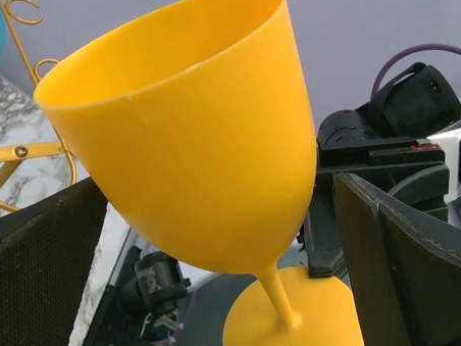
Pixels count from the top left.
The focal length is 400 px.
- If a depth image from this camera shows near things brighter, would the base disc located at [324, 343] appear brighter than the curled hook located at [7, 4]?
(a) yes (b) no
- (a) yes
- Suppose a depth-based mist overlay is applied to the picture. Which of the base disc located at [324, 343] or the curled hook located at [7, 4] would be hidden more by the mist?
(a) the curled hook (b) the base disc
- (a) the curled hook
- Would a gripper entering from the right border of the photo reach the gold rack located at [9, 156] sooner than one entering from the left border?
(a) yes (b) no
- (b) no
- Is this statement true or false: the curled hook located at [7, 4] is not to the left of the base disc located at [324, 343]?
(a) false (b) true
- (a) false
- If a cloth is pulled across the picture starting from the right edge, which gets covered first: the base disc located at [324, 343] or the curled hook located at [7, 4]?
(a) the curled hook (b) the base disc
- (b) the base disc
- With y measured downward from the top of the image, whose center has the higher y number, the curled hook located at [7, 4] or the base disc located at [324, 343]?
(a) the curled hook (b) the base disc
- (b) the base disc
